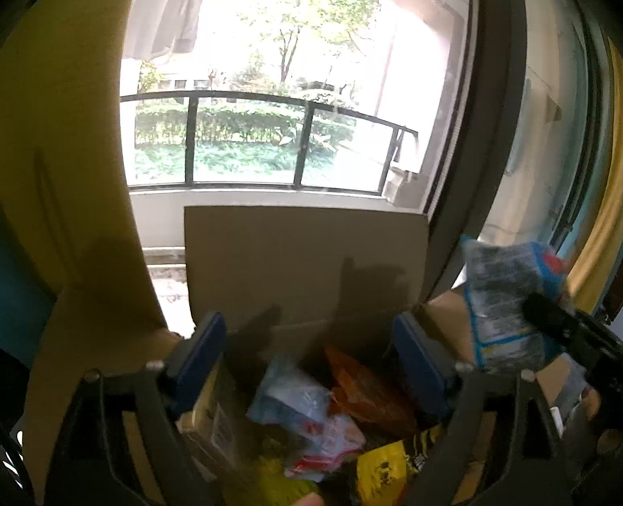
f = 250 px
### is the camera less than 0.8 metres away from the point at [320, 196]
no

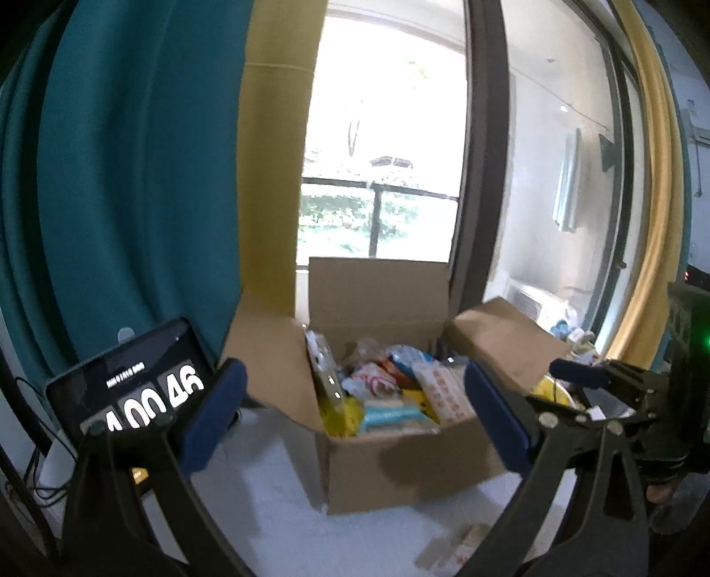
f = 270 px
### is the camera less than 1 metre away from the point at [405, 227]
no

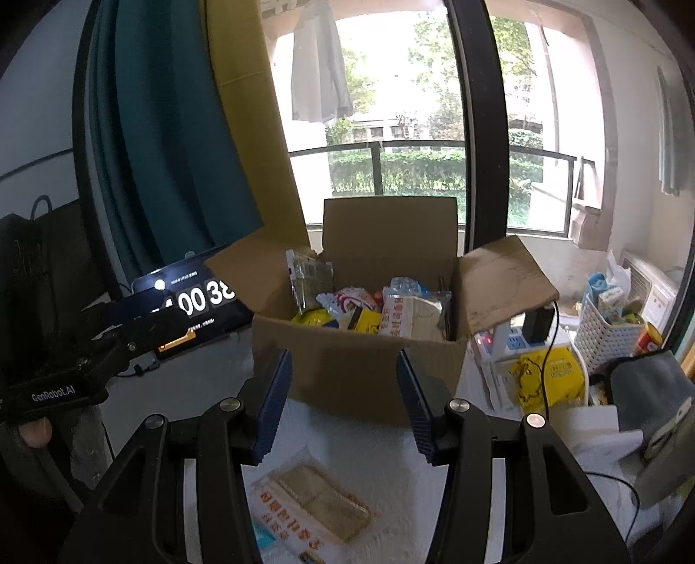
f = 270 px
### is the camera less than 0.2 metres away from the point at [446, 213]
no

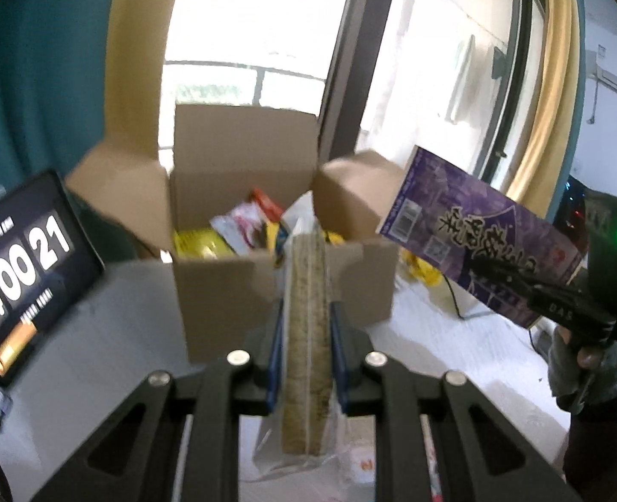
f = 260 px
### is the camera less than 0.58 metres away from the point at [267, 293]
yes

